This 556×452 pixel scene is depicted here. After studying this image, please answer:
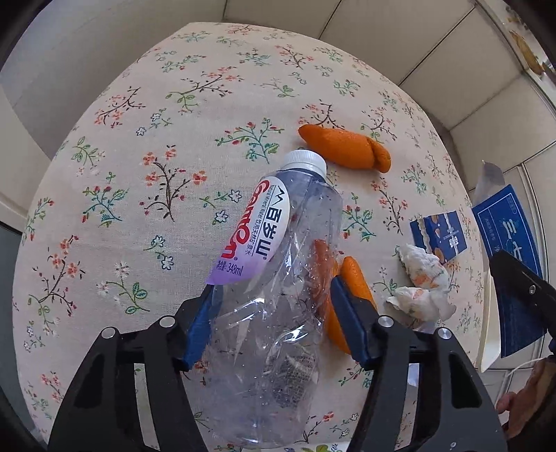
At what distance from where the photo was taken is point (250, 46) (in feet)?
0.652

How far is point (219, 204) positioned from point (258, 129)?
0.076 m

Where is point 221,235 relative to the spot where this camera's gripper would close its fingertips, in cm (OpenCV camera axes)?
(-3.7, -3.0, 0.7)

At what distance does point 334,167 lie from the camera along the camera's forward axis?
183 mm

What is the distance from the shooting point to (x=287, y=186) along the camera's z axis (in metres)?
0.109

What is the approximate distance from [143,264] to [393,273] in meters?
0.200

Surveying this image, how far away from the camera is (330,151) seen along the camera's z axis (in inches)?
6.70

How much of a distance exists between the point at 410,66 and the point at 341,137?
86.3 centimetres

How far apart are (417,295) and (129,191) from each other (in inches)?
9.33

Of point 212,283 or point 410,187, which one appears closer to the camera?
point 212,283

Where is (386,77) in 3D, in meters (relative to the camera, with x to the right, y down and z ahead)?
(0.469, -0.647, 0.665)

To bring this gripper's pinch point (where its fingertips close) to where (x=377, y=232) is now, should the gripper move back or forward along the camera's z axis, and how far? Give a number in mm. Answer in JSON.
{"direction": "forward", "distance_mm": 48}

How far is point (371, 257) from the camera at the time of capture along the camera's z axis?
170 millimetres

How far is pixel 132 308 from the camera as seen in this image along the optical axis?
107mm

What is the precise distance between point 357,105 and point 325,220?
188 mm

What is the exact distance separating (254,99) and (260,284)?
0.547 ft

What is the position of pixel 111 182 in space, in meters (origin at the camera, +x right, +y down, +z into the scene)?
(-0.122, -0.033, 0.120)

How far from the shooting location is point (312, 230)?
110 mm

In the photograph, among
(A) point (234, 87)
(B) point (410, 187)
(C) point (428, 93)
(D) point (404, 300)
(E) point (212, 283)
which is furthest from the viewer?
(C) point (428, 93)

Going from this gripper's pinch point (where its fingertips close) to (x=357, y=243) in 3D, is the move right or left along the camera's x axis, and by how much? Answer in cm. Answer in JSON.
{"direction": "right", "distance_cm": 6.6}

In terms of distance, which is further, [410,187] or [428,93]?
[428,93]

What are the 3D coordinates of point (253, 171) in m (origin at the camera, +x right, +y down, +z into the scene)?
(-0.018, -0.042, 0.158)

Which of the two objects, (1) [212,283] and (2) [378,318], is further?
(1) [212,283]

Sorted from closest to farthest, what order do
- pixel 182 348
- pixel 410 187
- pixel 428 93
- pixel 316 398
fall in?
1. pixel 182 348
2. pixel 316 398
3. pixel 410 187
4. pixel 428 93

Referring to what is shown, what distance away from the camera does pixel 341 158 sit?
0.175m

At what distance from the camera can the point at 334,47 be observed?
9.76 inches

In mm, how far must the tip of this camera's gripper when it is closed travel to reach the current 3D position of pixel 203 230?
59
